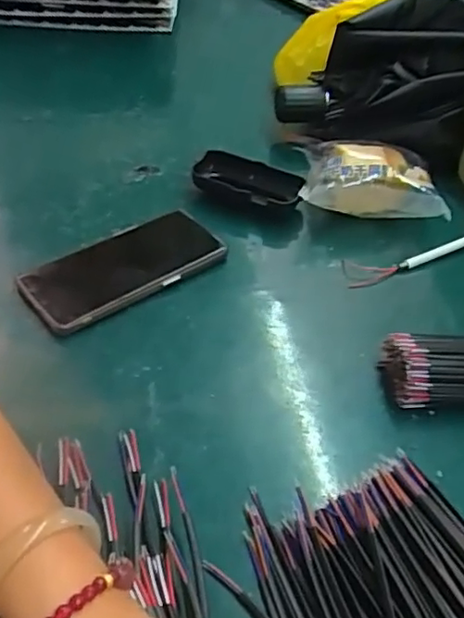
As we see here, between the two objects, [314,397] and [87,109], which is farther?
[87,109]

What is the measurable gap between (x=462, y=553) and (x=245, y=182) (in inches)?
15.08

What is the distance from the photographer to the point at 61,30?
0.830 m

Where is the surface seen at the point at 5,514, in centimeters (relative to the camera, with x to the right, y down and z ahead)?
(-9.4, 8.6, 25.3)

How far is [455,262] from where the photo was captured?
0.534m

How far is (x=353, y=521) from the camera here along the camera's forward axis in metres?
0.339

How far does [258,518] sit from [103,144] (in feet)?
1.473

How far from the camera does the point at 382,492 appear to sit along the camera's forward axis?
353 mm

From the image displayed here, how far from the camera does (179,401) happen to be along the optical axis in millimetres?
418

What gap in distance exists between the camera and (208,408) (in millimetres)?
416

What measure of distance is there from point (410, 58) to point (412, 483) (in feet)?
1.362

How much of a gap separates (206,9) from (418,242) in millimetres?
768

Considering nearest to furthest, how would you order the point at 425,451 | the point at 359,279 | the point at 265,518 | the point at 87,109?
the point at 265,518, the point at 425,451, the point at 359,279, the point at 87,109

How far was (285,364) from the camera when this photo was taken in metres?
0.440

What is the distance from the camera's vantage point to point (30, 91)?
29.73 inches

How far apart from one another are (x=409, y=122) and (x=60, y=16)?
0.506 meters

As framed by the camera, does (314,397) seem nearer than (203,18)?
Yes

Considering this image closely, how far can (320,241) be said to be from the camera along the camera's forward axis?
56.7 cm

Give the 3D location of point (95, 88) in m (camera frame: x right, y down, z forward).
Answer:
(-0.170, -0.277, 0.767)

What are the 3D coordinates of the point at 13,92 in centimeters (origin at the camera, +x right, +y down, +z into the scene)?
(-26.4, -26.2, 74.5)

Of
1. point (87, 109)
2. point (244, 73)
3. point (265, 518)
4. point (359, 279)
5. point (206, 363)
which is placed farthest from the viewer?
point (244, 73)

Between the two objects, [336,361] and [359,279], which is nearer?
[336,361]

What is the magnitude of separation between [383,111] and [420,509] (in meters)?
0.387
